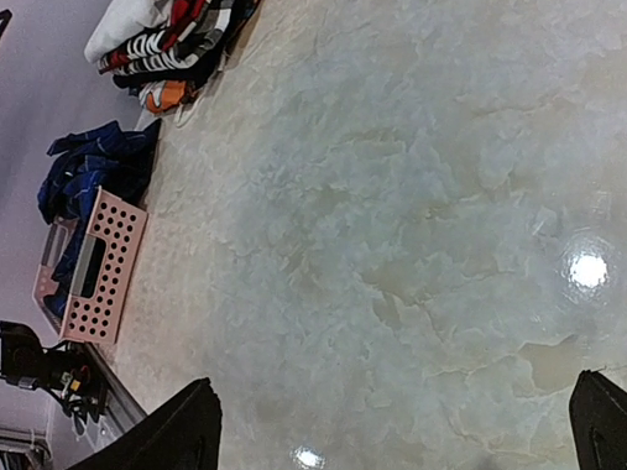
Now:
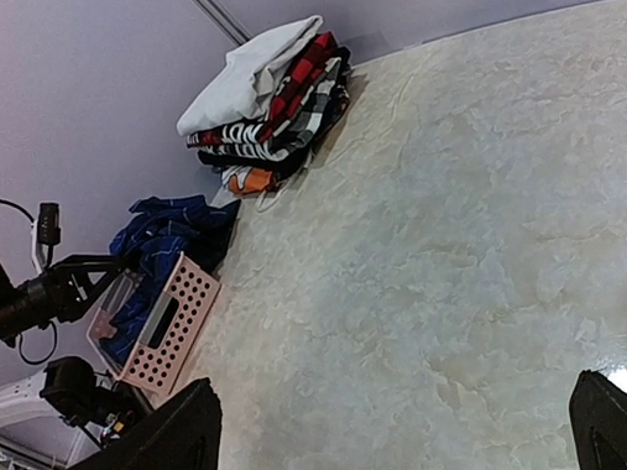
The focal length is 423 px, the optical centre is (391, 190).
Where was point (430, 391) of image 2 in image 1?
[366, 309]
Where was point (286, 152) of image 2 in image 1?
[195, 57]
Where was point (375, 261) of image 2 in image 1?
[293, 161]
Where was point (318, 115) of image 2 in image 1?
[226, 11]
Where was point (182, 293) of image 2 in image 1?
[107, 231]
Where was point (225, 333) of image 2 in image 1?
[156, 266]
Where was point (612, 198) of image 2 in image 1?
[564, 60]
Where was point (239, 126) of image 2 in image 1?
[142, 38]
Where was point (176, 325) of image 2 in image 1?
[107, 268]
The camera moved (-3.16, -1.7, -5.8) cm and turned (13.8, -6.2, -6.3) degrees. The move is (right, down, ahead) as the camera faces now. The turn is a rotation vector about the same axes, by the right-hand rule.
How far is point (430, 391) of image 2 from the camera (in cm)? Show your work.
Same point in image 1: (366, 309)
Lens distortion: too large to triangulate
Depth ≈ 30.4 cm
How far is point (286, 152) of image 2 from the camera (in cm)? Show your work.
Same point in image 1: (195, 57)
Lens distortion: too large to triangulate
Depth ≈ 60.6 cm
